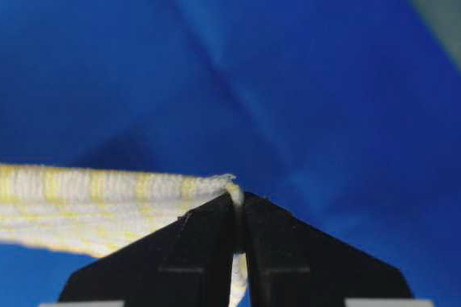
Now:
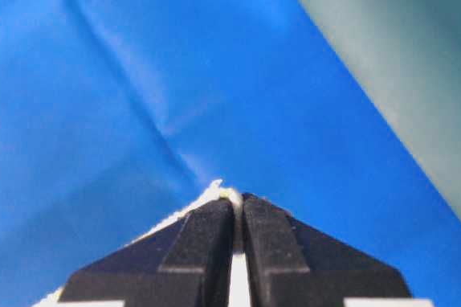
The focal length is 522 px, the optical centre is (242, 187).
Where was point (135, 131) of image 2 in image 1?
[192, 68]
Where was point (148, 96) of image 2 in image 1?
[205, 33]
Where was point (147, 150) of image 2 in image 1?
[204, 86]
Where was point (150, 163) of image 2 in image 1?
[208, 99]
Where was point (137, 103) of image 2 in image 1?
[194, 40]
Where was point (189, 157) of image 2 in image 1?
[247, 93]
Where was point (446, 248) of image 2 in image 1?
out of view
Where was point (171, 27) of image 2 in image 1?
out of view
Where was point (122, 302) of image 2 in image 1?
on the gripper
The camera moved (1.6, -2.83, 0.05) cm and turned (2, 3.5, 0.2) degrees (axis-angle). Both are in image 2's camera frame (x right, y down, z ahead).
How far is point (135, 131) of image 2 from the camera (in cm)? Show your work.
In image 1: (192, 68)
Lens distortion: small
Corrected for the turn = (192, 68) rotated by (-2, -3.5, -0.2) degrees = (160, 86)
Disparity in y = 86 - 131 = -45 px
Pixels from centre = 86 - 187 = -101 px
Depth = (focal length * move down - pixels from centre * move ahead) / disparity = (522 * (-2.83) - (-101) * 0.05) / (-45) = (-1477.26 - (-5.05)) / (-45) = -1472.21 / (-45) = 32.7 cm
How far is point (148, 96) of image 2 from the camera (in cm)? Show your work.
In image 1: (205, 33)
Lens distortion: small
Corrected for the turn = (205, 33) rotated by (-2, -3.5, -0.2) degrees = (173, 52)
Disparity in y = 52 - 96 = -44 px
Pixels from centre = 52 - 187 = -135 px
Depth = (focal length * move down - pixels from centre * move ahead) / disparity = (522 * (-2.83) - (-135) * 0.05) / (-44) = (-1477.26 - (-6.75)) / (-44) = -1470.51 / (-44) = 33.4 cm
